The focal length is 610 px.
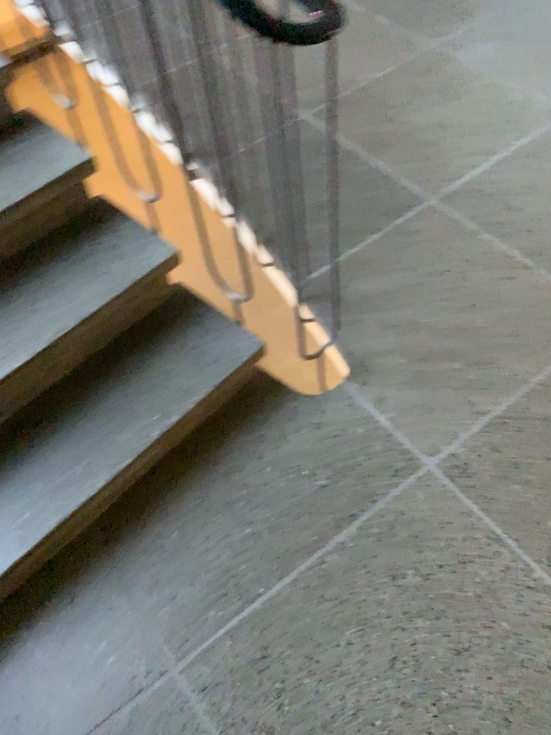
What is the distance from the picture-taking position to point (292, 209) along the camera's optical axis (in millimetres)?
1938

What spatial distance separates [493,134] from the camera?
2.20 metres

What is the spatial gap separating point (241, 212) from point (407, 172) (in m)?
0.64

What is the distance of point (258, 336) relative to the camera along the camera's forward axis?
1.62 m

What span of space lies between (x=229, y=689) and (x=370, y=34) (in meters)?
2.60

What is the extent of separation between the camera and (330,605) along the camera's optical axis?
1307mm

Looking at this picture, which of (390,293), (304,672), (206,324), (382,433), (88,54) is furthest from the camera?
(88,54)

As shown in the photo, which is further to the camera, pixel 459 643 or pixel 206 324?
pixel 206 324

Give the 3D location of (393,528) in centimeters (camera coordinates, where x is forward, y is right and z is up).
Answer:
(139, 27, -38)

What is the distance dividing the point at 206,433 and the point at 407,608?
637 millimetres

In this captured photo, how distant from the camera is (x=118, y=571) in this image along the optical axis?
4.58 ft

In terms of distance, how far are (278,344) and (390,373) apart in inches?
12.3

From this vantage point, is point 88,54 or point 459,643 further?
point 88,54

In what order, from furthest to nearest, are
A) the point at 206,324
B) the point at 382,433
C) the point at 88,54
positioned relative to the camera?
the point at 88,54 → the point at 206,324 → the point at 382,433

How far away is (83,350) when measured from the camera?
1572 millimetres

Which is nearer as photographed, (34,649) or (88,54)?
(34,649)

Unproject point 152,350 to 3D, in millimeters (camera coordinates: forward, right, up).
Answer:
(1600, -318, 25)

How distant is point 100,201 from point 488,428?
4.08ft

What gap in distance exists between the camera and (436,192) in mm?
2057

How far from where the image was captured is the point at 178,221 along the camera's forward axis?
2154 millimetres

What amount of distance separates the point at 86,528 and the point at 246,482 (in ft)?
1.30

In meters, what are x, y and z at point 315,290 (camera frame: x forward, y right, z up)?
(1.89, 0.13, 0.22)

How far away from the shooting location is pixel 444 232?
1937mm
